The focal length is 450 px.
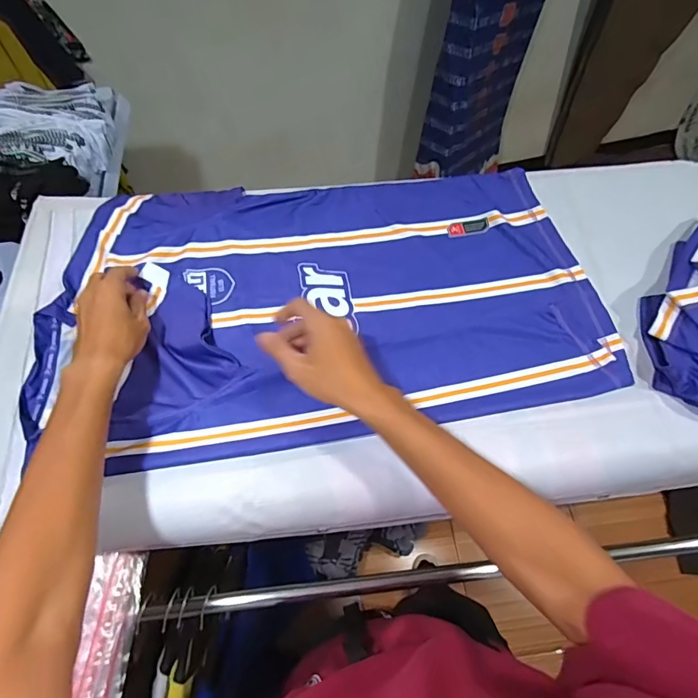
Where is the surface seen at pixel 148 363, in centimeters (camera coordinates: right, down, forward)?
(-23.8, 1.7, 52.7)

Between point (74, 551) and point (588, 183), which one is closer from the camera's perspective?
point (74, 551)

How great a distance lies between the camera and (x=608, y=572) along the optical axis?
353mm

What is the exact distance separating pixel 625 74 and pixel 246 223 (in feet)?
5.636

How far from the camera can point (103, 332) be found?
18.08 inches

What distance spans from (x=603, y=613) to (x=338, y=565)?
959mm

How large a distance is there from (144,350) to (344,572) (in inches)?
36.01

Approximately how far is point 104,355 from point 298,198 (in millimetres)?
335

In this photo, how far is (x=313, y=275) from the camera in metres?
0.602

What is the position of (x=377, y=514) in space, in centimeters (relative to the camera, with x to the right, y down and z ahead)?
(3.0, 17.7, 48.3)

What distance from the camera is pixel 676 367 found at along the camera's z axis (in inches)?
20.95

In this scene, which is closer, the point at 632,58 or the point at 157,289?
the point at 157,289

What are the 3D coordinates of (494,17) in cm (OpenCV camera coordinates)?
(41.1, -94.0, 128.1)

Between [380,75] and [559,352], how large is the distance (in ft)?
4.446

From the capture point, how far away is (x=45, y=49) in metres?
1.119

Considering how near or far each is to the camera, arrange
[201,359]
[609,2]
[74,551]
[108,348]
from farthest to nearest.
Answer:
[609,2] > [201,359] > [108,348] > [74,551]

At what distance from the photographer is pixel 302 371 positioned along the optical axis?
17.60 inches

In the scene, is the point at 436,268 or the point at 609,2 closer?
the point at 436,268

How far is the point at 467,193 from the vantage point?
0.657 m

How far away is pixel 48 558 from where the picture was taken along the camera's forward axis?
1.074ft

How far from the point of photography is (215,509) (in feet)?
1.532

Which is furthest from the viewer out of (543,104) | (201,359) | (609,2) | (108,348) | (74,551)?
(543,104)

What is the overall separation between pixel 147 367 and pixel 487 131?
1532 millimetres
